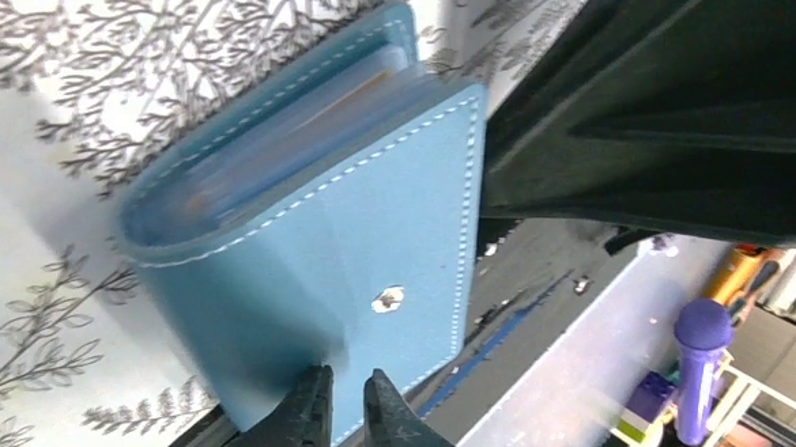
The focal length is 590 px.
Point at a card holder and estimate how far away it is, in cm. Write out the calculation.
Location: (323, 281)
Opposite edges: (182, 345), (483, 133)
Size in the image = sqrt((483 - 182)**2 + (345 - 133)**2) = 368 px
Physical size ~ 7.7 cm
Depth = focal length * physical size / size in the image = 590 * 7.7 / 368 = 12.3 cm
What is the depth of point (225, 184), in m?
0.108
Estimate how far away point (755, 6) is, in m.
0.105
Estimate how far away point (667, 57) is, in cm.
11.6
